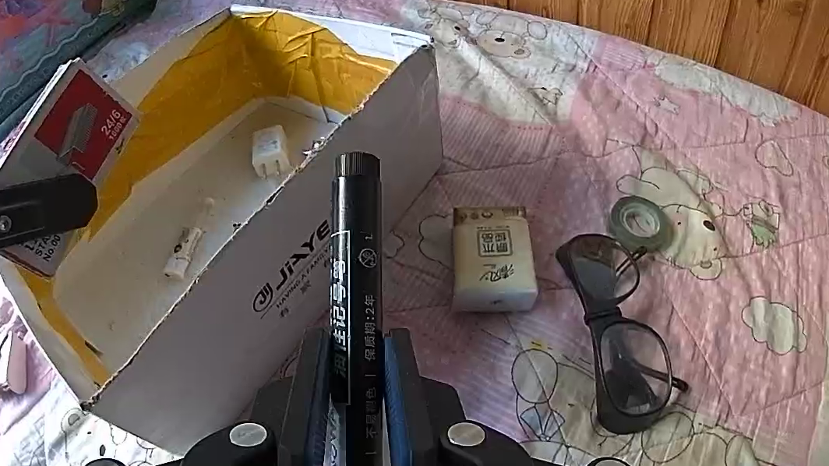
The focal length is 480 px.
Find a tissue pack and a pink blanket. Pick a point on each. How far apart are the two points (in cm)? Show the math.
Tissue pack: pixel (491, 259), depth ≈ 30.3 cm
Pink blanket: pixel (744, 236), depth ≈ 29.3 cm
Offset in the image plane ≈ 22.7 cm
Depth offset = 30.3 - 29.3 = 1.0 cm
Distance = √(offset in the image plane² + depth offset²) = √(22.7² + 1.0²) = 22.7 cm
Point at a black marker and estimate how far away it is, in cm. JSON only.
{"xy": [354, 314], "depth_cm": 11.9}
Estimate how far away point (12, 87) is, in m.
0.67
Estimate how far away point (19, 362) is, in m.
0.33
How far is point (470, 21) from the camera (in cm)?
54.1
